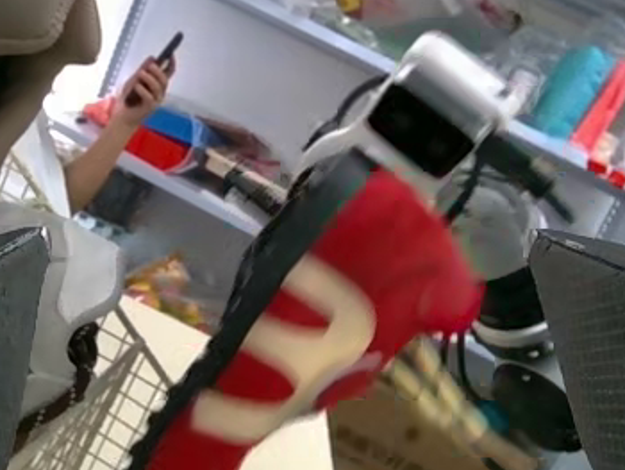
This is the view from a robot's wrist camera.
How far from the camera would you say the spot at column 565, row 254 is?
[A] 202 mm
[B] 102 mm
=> B
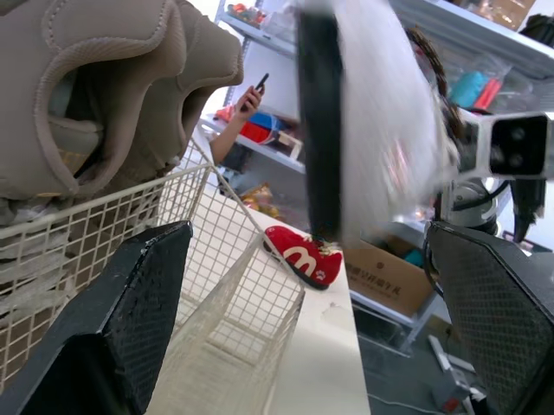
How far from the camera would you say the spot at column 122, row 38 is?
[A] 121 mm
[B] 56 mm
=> A
